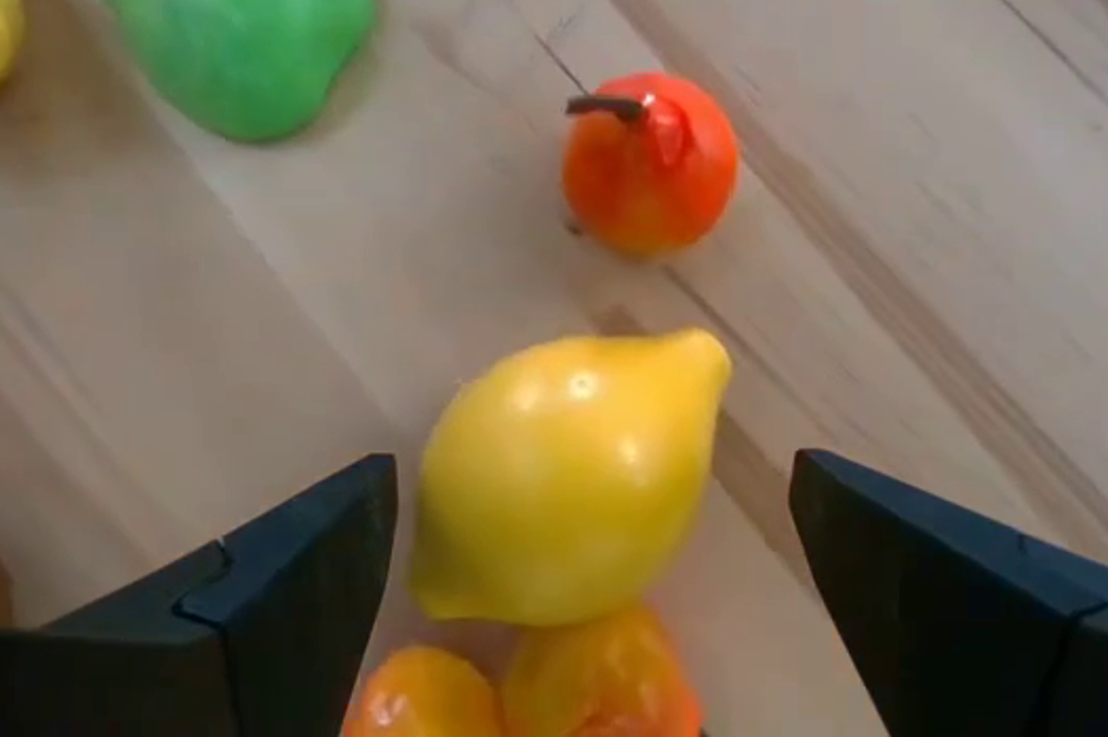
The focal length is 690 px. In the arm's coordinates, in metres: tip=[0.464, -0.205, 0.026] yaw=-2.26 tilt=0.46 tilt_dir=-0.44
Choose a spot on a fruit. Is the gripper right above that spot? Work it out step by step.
Fruit: pixel (567, 449)
Spot straight below the gripper: (607, 475)
Gap right in the picture ≈ -0.005 m
Gap up in the picture ≈ 0.005 m
Picture right, in the arm's axes = (cos(yaw), sin(yaw)) = (cos(-2.26), sin(-2.26)) = (-0.636, -0.772)
Picture up, in the arm's axes = (-sin(yaw), cos(yaw)) = (0.772, -0.636)
Move = gap right * picture right + gap up * picture up = -0.005 * (-0.636, -0.772) + 0.005 * (0.772, -0.636) = (0.007, 0.001) m
New position = tip + move = (0.464, -0.205) + (0.007, 0.001) = (0.471, -0.204) m
Distance to move = sqrt(0.007^2 + 0.001^2) = 0.007 m
Lined up (within 0.02 m)? 0.007 < 0.02, so yes
